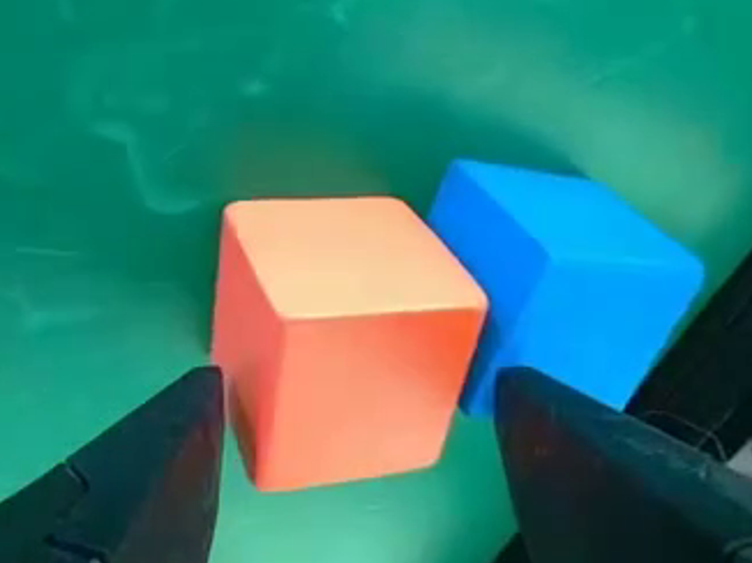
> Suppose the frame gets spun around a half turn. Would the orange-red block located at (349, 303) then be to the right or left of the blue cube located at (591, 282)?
right
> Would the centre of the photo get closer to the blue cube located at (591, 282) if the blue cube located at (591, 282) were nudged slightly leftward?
yes
